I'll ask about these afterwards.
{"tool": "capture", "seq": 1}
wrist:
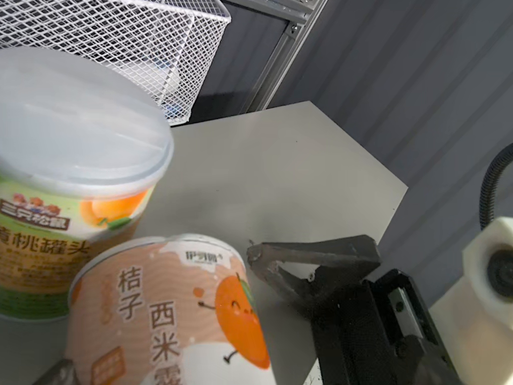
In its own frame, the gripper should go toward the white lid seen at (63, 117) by 6.3 centimeters left and 5.3 centimeters up.
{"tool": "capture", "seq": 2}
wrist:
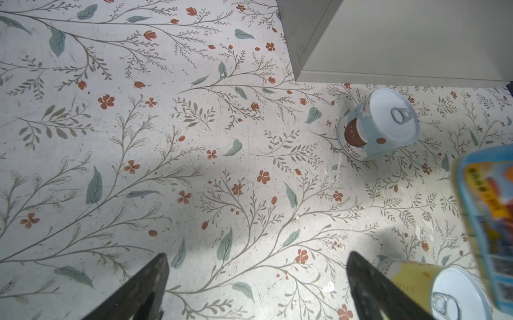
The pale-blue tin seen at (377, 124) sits 20.3 centimeters from the gripper's fingertips.
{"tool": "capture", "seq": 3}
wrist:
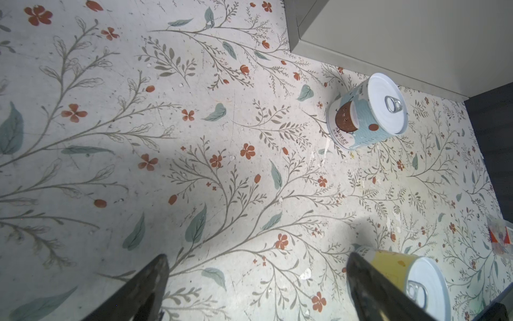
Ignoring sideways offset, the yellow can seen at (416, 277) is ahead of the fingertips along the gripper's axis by 4.5 centimeters.
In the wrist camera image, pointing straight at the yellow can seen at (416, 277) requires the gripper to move down.
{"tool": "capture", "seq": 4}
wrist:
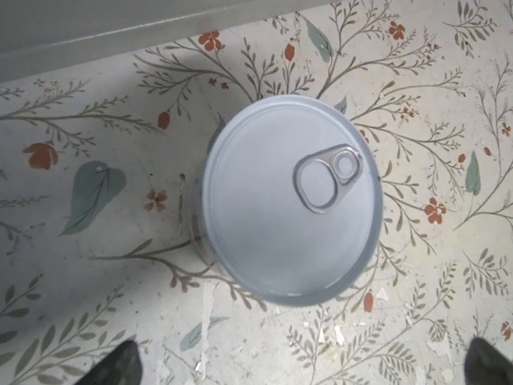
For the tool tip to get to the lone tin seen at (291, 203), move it 0.2 centimeters left, 2.1 centimeters up and 4.6 centimeters forward.
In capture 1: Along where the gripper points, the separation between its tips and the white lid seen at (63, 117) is 5.6 centimeters.
